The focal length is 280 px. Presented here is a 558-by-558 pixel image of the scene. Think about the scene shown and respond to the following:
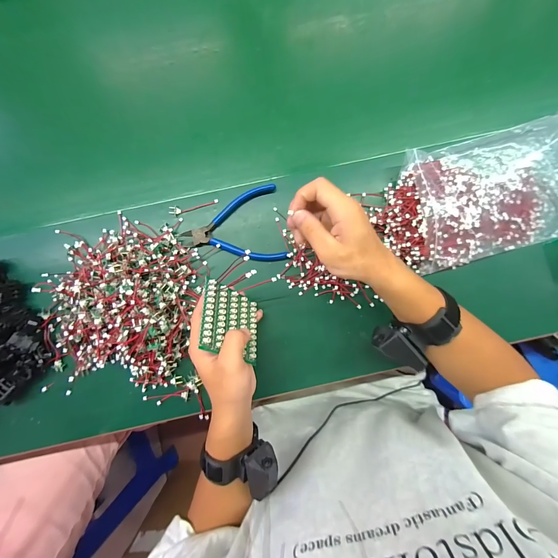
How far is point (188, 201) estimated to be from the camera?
0.395 m

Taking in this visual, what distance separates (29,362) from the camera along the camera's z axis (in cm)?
35.8

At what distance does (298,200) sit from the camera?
28.2 centimetres

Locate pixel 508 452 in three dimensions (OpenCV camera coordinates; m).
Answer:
(0.210, 0.159, 0.257)

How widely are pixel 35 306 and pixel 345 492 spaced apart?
43.4cm

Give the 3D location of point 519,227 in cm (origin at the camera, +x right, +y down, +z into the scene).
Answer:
(33.6, -7.1, 39.2)

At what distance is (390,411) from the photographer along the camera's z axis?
38.2 cm

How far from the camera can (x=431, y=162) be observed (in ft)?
1.265

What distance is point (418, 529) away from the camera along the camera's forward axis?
217mm

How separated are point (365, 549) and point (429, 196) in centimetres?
37.1

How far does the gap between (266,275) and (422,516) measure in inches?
11.41

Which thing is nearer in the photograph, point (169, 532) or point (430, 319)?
point (430, 319)

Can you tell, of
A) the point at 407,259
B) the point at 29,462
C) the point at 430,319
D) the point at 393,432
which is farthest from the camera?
the point at 29,462

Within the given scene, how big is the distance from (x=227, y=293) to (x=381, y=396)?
354 mm

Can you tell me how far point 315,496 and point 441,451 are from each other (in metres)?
0.132

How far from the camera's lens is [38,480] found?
1.556 feet

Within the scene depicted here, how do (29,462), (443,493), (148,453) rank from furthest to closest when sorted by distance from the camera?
(148,453) → (29,462) → (443,493)

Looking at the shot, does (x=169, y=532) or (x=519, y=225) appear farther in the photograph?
(x=519, y=225)

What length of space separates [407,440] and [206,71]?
55.4 centimetres

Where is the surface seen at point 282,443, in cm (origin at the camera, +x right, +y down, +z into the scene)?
(0.5, 24.5, 41.7)

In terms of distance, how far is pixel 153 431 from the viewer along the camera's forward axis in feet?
3.568

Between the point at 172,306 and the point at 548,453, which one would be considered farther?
the point at 172,306

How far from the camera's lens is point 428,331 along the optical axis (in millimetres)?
300
